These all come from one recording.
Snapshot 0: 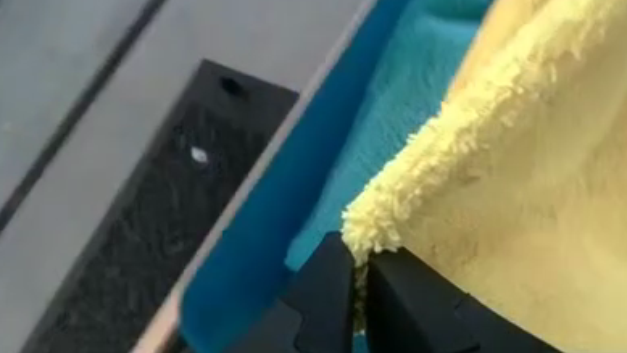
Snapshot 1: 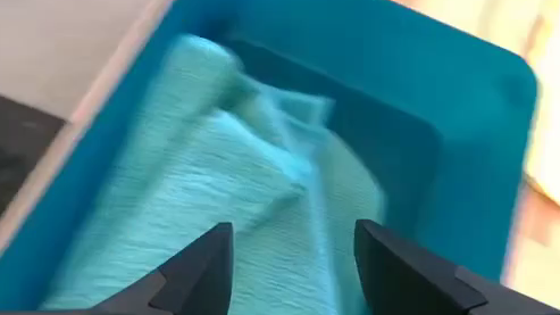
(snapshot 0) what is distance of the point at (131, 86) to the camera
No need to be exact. I'd say 164 cm.
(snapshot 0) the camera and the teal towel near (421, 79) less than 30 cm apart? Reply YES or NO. YES
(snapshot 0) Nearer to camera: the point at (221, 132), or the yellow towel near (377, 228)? The yellow towel near (377, 228) is in front.
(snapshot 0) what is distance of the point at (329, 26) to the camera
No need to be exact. Depth: 138 cm.
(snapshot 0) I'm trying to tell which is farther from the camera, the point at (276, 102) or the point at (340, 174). The point at (276, 102) is deeper.
